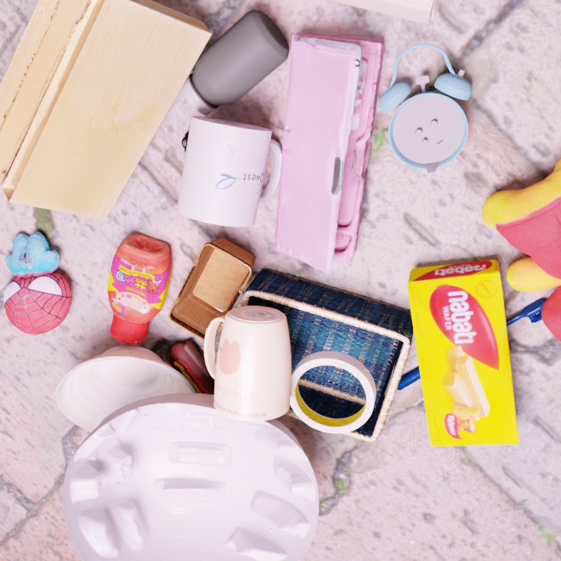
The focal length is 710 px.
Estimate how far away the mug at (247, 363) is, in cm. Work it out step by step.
Edge pixels: (247, 305), (247, 420)
Actual size ≈ 12.4 cm
Apparent size = 420 − 305 = 115 px
Depth = focal length × actual size / apparent size = 710 × 12.4 / 115 = 76.6 cm
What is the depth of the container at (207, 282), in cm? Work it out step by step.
Edge pixels: (237, 244), (188, 331)
Actual size ≈ 11.5 cm
Apparent size = √((237 − 188)² + (331 − 244)²) = 100 px
Depth = focal length × actual size / apparent size = 710 × 11.5 / 100 = 81.7 cm
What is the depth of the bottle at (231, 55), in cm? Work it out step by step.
Edge pixels: (191, 100), (278, 26)
Actual size ≈ 11.6 cm
Apparent size = √((278 − 191)² + (100 − 26)²) = 114 px
Depth = focal length × actual size / apparent size = 710 × 11.6 / 114 = 72.2 cm
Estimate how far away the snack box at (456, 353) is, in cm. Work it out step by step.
Edge pixels: (452, 263), (473, 445)
Actual size ≈ 19.5 cm
Apparent size = √((473 − 452)² + (445 − 263)²) = 183 px
Depth = focal length × actual size / apparent size = 710 × 19.5 / 183 = 75.7 cm
